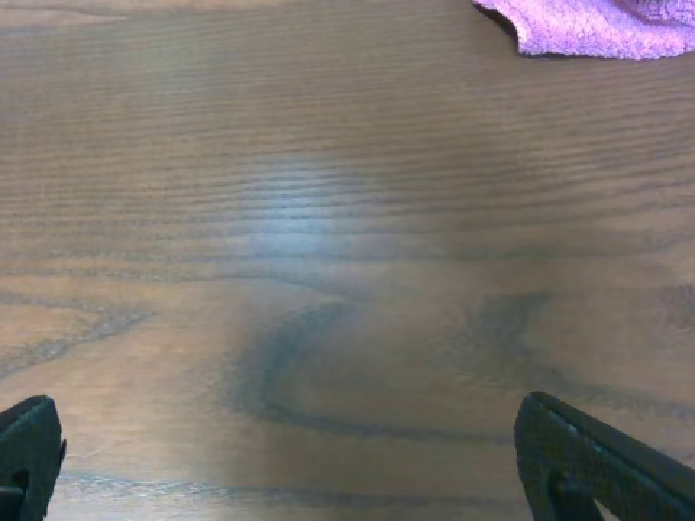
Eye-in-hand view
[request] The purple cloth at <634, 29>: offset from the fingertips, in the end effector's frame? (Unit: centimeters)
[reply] 17.1 cm right, 7.9 cm up, 18.1 cm forward
